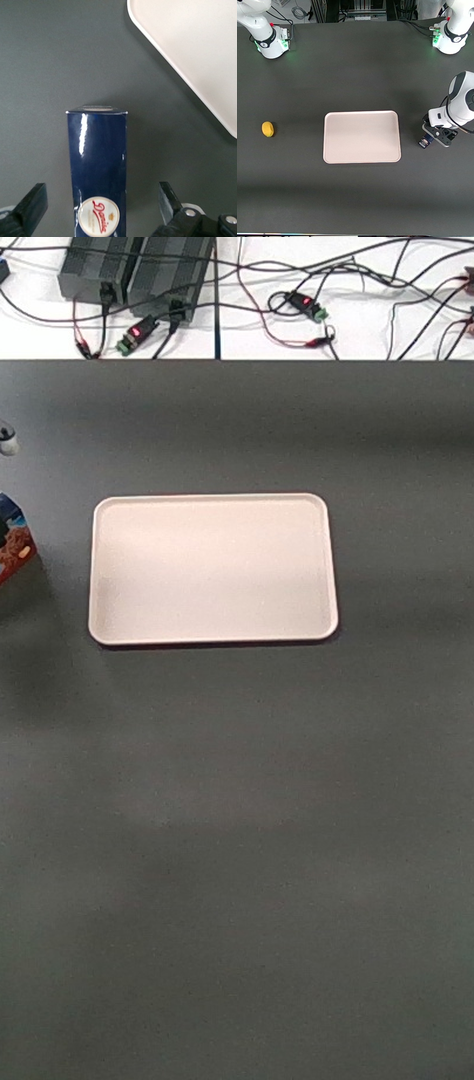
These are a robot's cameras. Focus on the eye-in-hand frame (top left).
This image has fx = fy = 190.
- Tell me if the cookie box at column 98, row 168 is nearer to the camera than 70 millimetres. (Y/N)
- N.
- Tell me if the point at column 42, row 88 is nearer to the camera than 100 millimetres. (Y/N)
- N.
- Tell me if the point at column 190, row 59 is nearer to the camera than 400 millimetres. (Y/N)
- Y.
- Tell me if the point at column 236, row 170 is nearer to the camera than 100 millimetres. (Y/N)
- N.
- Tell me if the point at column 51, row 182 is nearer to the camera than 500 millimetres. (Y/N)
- Y.
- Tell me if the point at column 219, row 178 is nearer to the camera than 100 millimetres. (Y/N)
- N.
